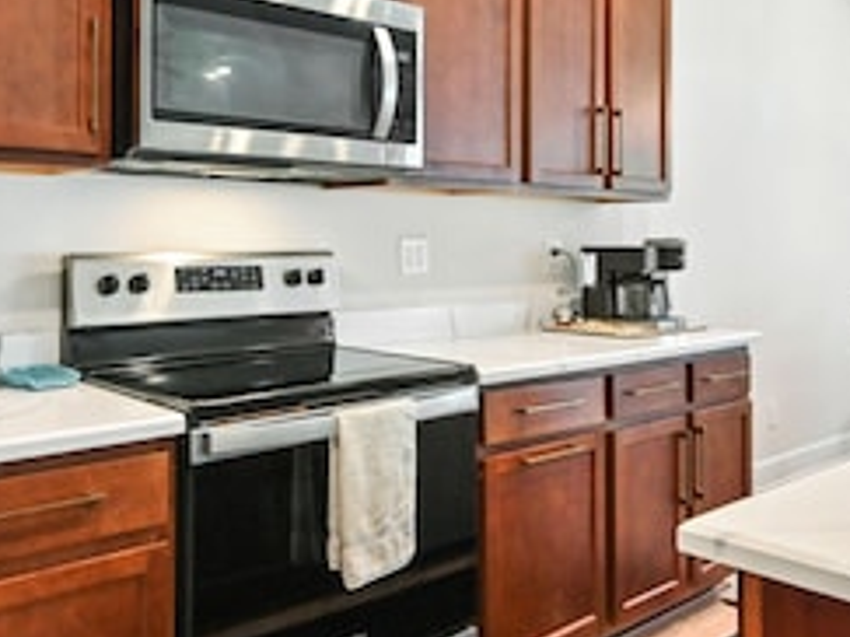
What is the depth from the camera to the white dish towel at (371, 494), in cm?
196.8
